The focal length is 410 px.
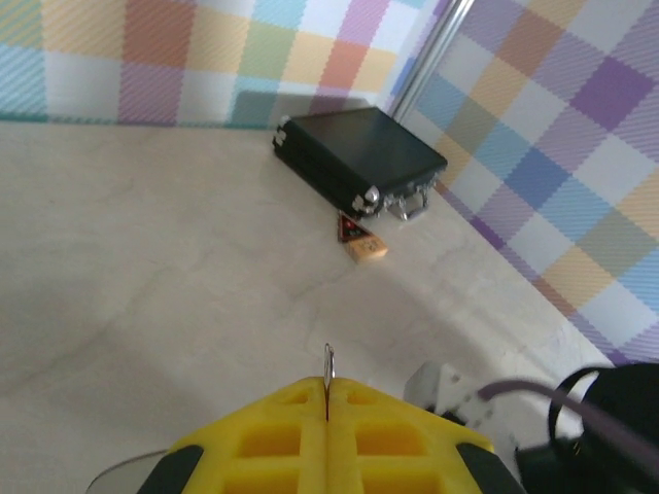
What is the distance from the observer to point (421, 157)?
74.7 cm

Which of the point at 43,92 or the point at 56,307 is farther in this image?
the point at 43,92

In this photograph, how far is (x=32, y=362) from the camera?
311mm

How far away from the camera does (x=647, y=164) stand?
2.088 ft

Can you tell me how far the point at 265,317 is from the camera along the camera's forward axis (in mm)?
431

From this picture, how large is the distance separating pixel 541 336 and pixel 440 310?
185mm

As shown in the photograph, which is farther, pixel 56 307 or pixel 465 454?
pixel 56 307

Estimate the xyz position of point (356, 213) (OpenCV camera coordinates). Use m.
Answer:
(0.050, -0.053, 0.612)

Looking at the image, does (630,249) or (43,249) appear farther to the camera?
(630,249)

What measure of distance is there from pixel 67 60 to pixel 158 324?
1.216 ft

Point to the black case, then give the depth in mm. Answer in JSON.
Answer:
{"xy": [357, 154], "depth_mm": 649}

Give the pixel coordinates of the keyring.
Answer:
(327, 368)

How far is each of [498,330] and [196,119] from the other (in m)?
0.576

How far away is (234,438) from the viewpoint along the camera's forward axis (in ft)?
0.217

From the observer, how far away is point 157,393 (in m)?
0.332

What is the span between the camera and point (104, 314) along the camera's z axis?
36.2cm

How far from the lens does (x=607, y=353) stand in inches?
28.18

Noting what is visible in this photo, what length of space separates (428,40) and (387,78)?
0.113 metres

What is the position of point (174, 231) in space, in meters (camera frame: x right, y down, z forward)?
(-0.173, -0.020, 0.468)
